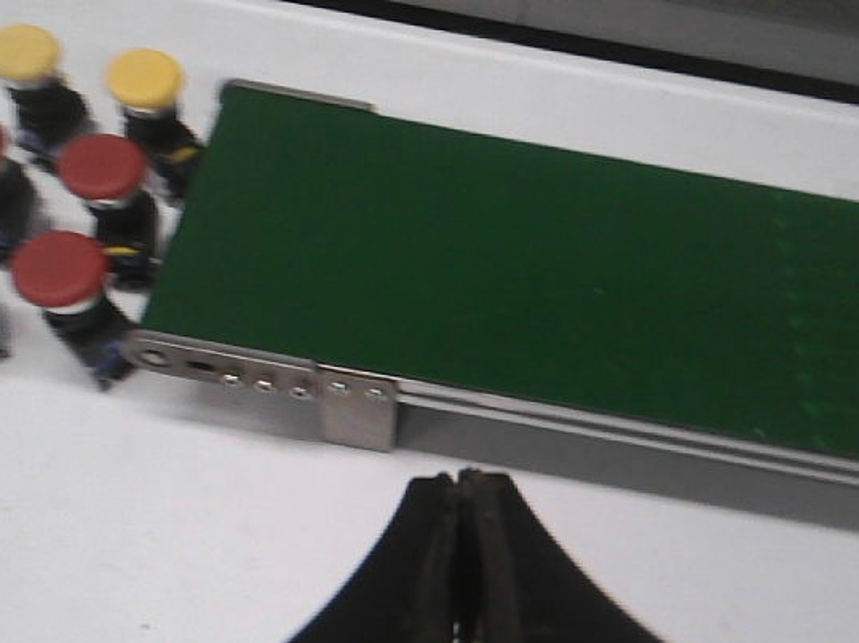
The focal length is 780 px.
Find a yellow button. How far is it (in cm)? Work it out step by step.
Pixel: (142, 78)
Edges: (106, 78), (182, 78)
Size in the image = 182 - 106 = 76 px
Real size: about 3.6 cm
Distance from the camera = focal length * real size / size in the image = 780 * 3.6 / 76 = 36.9 cm
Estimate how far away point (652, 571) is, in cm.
36.5
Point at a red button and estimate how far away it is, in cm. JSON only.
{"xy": [58, 267], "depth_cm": 33.0}
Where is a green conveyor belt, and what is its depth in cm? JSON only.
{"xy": [348, 238], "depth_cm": 36.2}
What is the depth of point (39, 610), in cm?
33.0
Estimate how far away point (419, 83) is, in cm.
52.2
